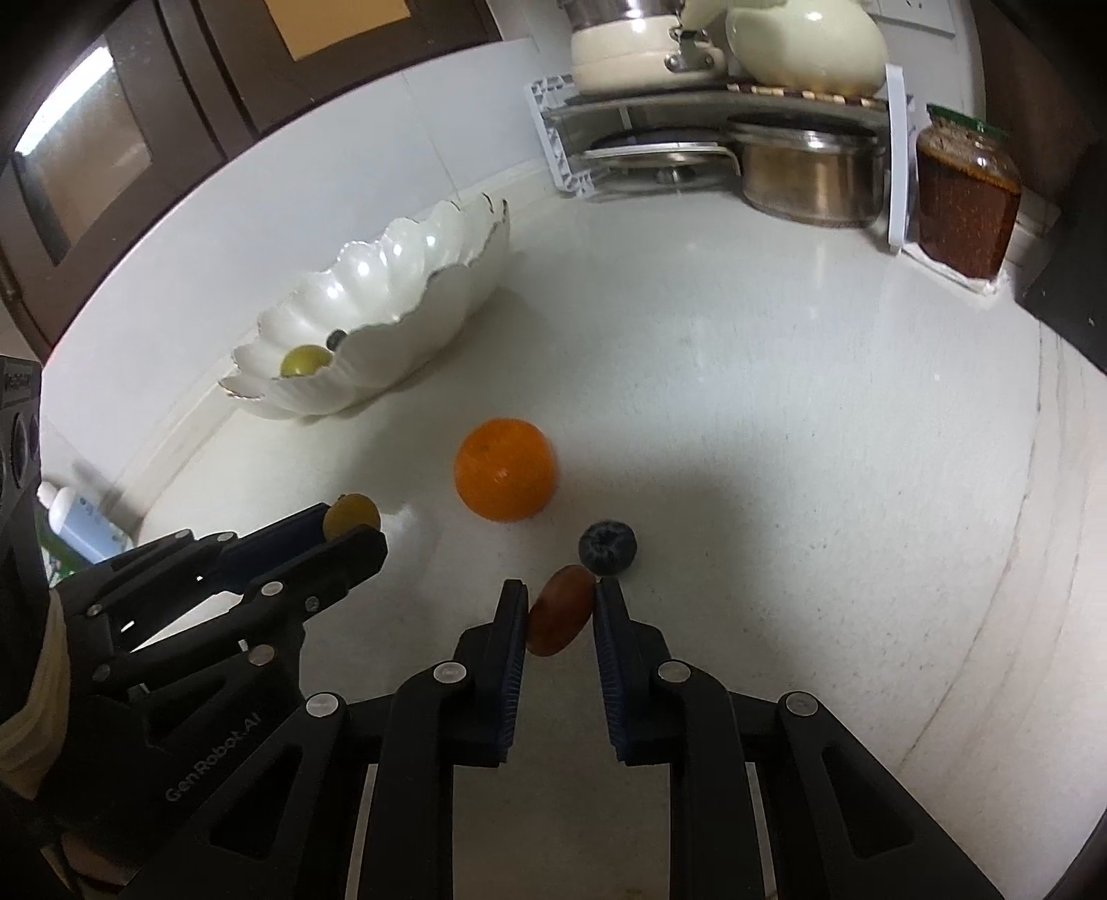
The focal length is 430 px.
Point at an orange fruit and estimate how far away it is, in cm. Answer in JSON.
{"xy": [505, 466], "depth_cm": 17.1}
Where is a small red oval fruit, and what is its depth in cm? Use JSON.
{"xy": [559, 613], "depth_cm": 11.6}
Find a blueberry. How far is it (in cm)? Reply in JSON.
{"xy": [609, 545], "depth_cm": 15.5}
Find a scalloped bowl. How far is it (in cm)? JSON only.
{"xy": [401, 292], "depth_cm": 38.7}
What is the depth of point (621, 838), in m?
0.101
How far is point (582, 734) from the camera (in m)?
0.128
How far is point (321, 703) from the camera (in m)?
0.062
